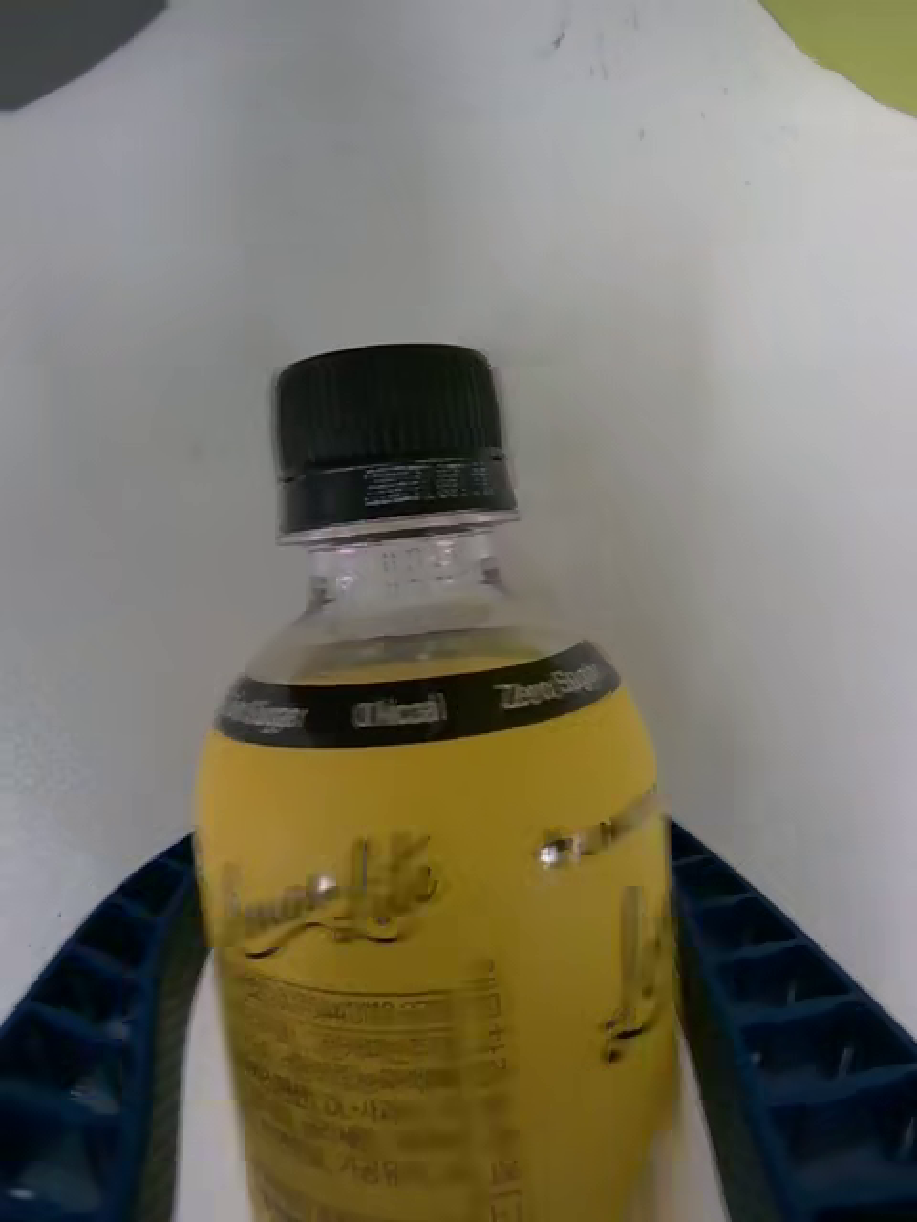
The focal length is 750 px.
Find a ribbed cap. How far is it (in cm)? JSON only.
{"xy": [396, 430], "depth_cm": 8.9}
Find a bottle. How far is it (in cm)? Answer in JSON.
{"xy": [434, 875], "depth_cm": 8.0}
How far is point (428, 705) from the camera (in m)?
0.084
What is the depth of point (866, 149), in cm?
13.1
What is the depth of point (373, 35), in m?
0.125
